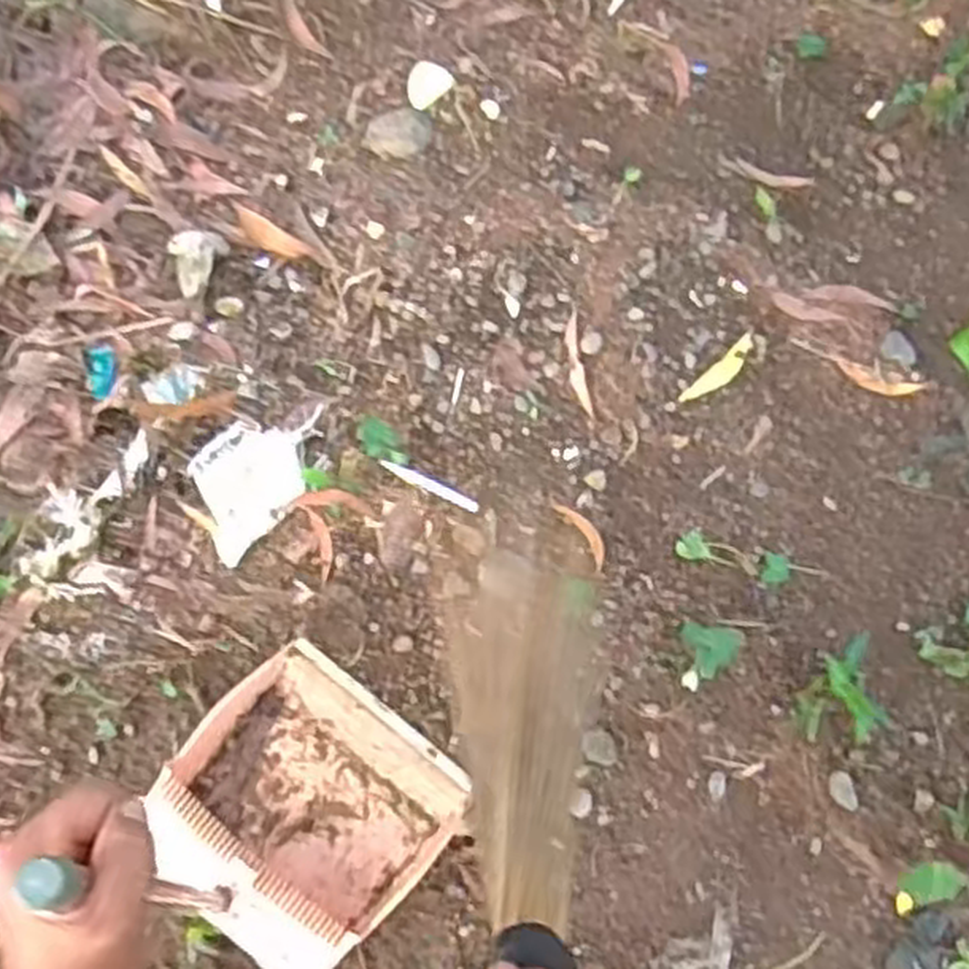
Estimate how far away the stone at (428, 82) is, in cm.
132.4
